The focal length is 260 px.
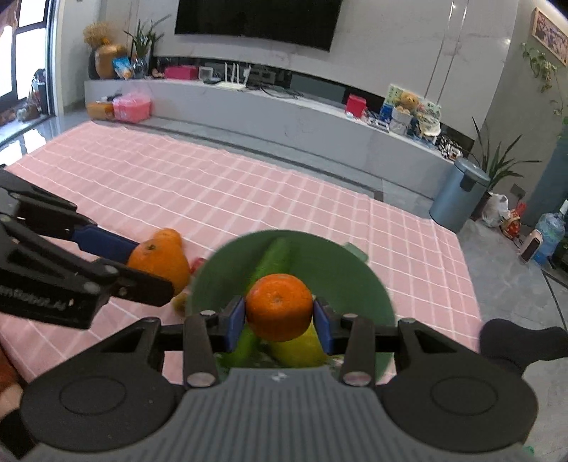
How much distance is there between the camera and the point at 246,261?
292mm

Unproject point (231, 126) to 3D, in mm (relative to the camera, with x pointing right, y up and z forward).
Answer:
(-346, 792, 1743)

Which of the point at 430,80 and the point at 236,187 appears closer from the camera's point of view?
the point at 236,187

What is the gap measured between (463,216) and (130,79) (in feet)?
8.814

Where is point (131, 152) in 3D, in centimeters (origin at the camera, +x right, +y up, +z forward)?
(-35.3, 20.4, 53.7)

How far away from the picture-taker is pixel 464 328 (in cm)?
33.2

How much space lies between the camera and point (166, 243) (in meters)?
0.160

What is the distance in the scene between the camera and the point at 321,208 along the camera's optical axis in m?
0.492

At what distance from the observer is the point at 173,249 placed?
159mm

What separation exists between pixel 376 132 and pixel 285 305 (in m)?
1.625

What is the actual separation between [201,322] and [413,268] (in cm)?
41.4

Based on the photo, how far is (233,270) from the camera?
0.924ft

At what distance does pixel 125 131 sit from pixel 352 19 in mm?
1576

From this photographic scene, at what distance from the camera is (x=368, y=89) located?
155.0 cm

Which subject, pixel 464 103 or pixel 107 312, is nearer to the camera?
pixel 107 312

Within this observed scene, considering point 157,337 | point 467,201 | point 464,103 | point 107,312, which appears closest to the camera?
point 157,337

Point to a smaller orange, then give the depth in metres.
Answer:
[279,306], 0.134 metres

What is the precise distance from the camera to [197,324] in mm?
92
